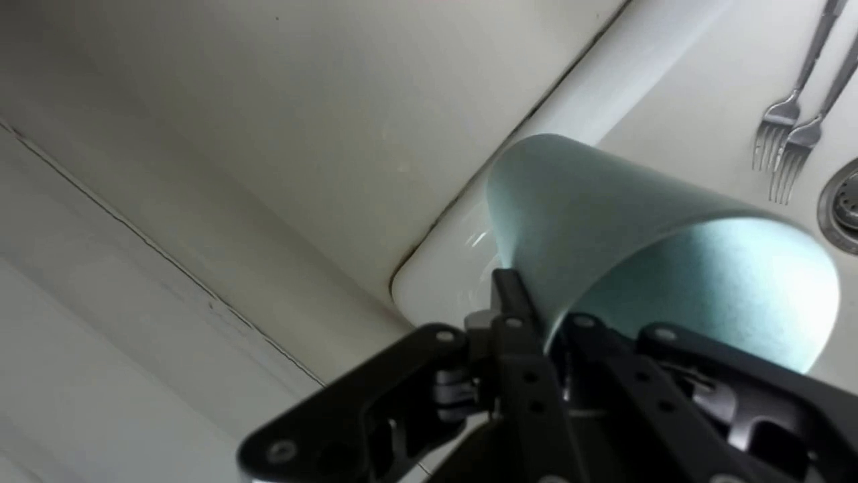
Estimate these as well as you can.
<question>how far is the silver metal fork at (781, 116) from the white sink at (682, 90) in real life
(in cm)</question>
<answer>9.0 cm</answer>
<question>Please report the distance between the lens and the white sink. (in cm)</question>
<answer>45.7 cm</answer>
